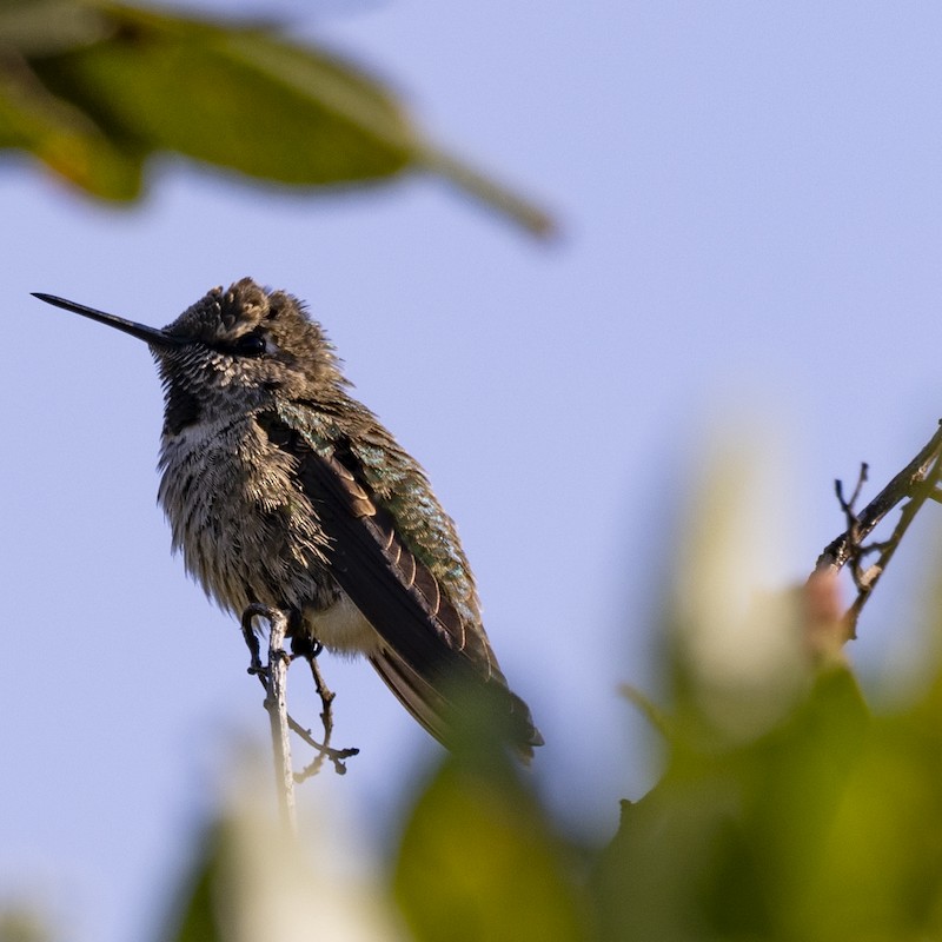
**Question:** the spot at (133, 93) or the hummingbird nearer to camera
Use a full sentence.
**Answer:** When the spot at (133, 93) and the hummingbird are compared by distance to the camera, the closer is the spot at (133, 93).

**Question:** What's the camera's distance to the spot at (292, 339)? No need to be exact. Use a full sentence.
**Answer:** The z-distance from the camera to the spot at (292, 339) is 37cm.

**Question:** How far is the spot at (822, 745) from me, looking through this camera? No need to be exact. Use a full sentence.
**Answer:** The distance between the lens and the spot at (822, 745) is 14cm.

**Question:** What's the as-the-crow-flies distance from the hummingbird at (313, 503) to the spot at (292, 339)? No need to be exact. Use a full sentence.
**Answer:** A string stretched from the hummingbird at (313, 503) to the spot at (292, 339) would measure 4cm.

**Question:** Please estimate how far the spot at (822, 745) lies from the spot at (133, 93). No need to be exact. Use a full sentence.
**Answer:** The estimated distance from the spot at (133, 93) to the spot at (822, 745) is 6cm.

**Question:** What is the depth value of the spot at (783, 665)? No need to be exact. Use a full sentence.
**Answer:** Measured from the camera, the spot at (783, 665) is 14cm away.

